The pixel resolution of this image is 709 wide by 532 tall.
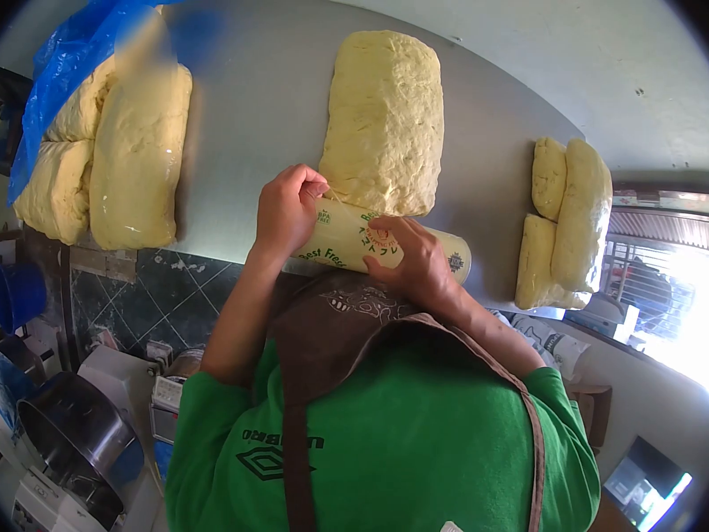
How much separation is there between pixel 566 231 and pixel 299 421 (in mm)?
600

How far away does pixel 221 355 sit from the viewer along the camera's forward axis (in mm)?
307

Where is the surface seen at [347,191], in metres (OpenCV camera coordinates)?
(-0.010, -0.112, 0.401)

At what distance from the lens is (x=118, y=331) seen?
1140mm

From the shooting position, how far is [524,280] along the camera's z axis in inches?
20.66

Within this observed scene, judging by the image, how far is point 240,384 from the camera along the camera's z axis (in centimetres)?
30.7

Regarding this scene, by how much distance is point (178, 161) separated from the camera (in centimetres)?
35.8

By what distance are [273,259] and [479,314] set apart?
0.893 ft

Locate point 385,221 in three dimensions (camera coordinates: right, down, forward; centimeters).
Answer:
(3.9, -5.6, 34.3)

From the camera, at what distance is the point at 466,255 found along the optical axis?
0.422m

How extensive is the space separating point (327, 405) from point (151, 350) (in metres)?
1.507

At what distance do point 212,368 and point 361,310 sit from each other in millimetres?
212

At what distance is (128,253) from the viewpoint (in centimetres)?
109.7

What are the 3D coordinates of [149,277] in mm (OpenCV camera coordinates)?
(-1095, 57, 1155)

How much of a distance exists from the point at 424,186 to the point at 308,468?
0.400m

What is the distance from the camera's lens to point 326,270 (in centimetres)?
48.0

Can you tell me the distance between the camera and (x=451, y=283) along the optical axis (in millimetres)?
331
